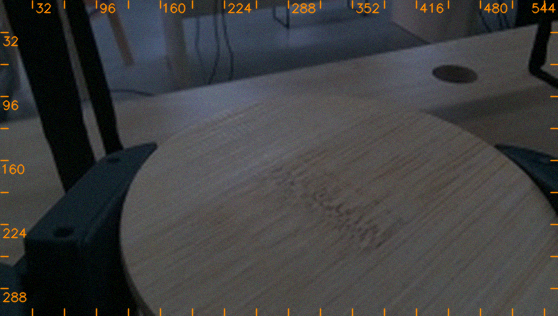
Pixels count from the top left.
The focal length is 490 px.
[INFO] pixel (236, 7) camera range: 1.598 metres
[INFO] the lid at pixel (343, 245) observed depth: 0.072 metres
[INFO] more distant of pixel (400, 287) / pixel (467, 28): pixel (467, 28)
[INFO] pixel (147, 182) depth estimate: 0.083 metres
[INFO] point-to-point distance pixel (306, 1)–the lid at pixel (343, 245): 1.694 metres
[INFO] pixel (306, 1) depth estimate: 1.670 metres
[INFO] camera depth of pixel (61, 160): 0.228 metres
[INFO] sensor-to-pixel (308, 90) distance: 0.510 metres
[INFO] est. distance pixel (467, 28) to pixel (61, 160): 1.984 metres
